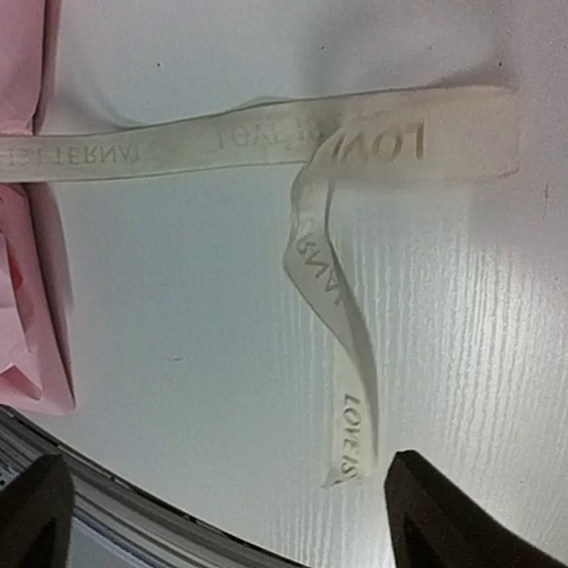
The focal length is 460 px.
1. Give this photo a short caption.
Cream ribbon on a white tabletop
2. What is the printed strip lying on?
The printed strip is lying on a white surface.
3. How deep is the cream ribbon @ (215, 145) relative to the fingertips, in the gripper's pointing direction?
14.4 cm
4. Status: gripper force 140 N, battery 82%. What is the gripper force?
140 N
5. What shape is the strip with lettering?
It is long, narrow and flat, with a fold and a twisted end.
